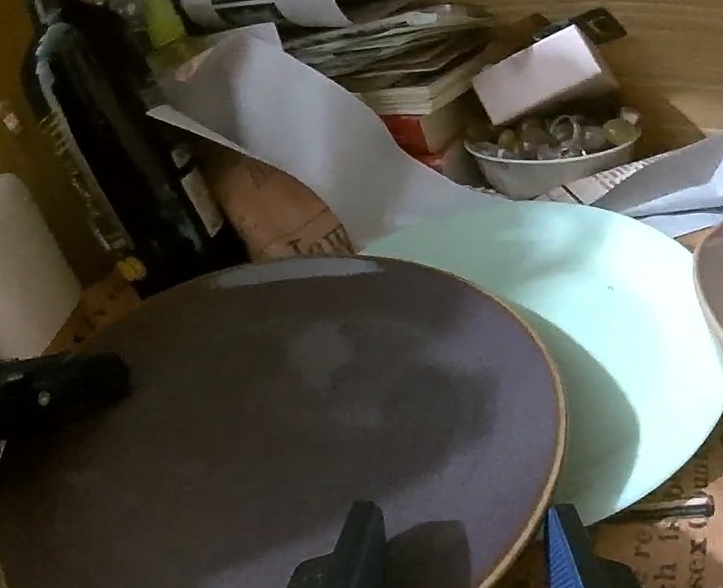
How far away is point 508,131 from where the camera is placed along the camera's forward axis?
281 millimetres

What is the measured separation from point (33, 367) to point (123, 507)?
0.219ft

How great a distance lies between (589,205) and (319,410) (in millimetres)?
170

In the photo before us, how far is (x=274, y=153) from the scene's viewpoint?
274 mm

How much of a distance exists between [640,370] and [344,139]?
18.8 centimetres

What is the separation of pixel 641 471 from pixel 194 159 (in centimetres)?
27.0

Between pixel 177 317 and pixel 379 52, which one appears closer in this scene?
pixel 177 317

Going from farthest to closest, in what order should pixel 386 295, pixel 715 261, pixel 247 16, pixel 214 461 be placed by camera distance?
pixel 247 16 → pixel 386 295 → pixel 214 461 → pixel 715 261

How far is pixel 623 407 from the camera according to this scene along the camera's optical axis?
153mm

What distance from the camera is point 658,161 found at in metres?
0.234

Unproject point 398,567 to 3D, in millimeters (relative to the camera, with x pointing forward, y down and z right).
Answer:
(112, 66, 7)

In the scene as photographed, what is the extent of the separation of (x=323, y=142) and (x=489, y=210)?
9.5 centimetres

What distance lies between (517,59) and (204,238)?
20.0 cm

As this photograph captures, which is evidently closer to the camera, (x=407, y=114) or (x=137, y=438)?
(x=137, y=438)

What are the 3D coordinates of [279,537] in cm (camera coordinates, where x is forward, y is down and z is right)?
(13.5, 6.8, -2.6)

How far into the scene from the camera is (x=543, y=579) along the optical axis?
0.116 metres

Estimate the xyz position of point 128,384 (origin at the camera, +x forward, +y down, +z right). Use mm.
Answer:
(190, 31, -94)

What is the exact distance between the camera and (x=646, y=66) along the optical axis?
10.91 inches

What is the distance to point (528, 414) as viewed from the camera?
14.0 centimetres

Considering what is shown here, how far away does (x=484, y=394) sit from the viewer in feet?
0.512

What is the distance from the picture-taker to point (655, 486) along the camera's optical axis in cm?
11.5

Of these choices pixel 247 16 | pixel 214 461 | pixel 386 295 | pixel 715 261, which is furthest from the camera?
pixel 247 16

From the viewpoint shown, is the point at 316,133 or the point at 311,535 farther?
the point at 316,133
